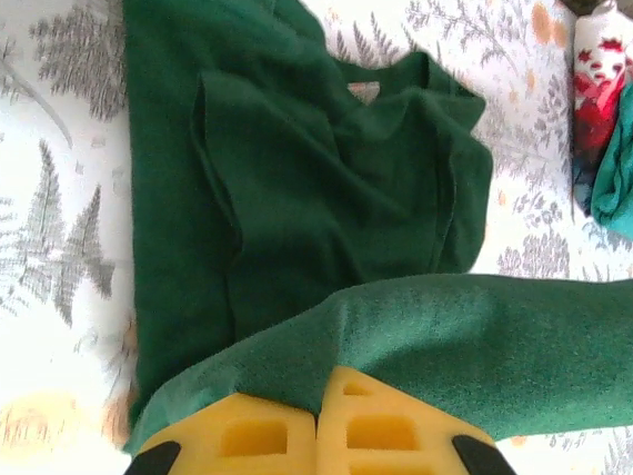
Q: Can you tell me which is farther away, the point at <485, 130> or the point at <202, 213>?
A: point at <485, 130>
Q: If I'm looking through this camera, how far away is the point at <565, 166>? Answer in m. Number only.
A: 0.476
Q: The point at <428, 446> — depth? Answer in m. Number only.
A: 0.062
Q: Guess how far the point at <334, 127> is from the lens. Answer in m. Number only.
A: 0.253
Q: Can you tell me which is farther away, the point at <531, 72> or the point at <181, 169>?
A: point at <531, 72>
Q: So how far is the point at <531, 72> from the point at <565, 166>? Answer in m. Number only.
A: 0.115
